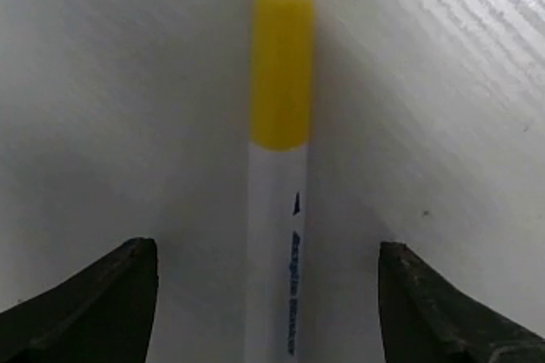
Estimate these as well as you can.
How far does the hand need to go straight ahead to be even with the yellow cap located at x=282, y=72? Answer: The gripper's remaining advance to be level with the yellow cap located at x=282, y=72 is 0.7 inches.
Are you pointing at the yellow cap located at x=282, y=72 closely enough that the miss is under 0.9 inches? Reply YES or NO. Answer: NO.
